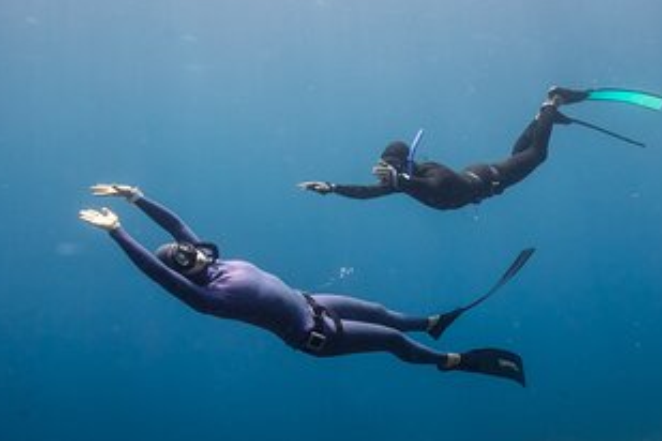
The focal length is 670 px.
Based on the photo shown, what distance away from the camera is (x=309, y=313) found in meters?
7.26

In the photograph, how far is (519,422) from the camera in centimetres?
5296

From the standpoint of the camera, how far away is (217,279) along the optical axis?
687cm

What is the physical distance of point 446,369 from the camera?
320 inches

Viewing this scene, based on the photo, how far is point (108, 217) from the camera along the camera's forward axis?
21.0ft

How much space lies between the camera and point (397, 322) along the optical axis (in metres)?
8.39
